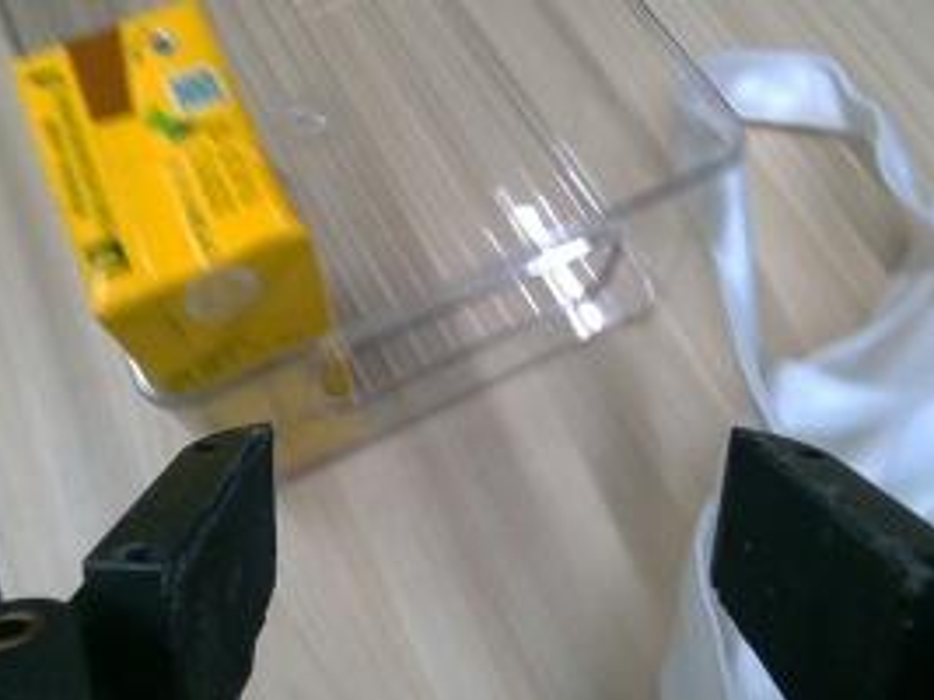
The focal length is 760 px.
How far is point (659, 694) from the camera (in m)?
0.211
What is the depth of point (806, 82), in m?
0.271
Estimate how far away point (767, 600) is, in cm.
8.8
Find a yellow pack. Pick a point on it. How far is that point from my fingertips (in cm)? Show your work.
Where the fingertips would meet: at (482, 464), depth ≈ 11.2 cm
Yellow pack: at (190, 236), depth ≈ 13.3 cm
Ahead = object depth − fingertip depth = 13.3 − 11.2 = 2.1 cm
Right of the fingertips ≈ -4.9 cm
Down from the fingertips ≈ -3.9 cm
Straight-line distance = √(ahead² + right² + down²) = √(2.1² + (-4.9)² + (-3.9)²) = 6.6 cm
